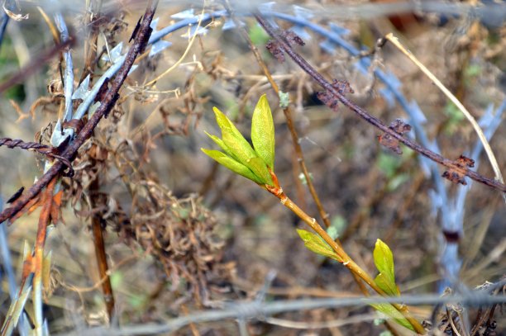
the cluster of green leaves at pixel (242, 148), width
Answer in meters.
0.041
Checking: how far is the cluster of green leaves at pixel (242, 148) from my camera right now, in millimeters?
439
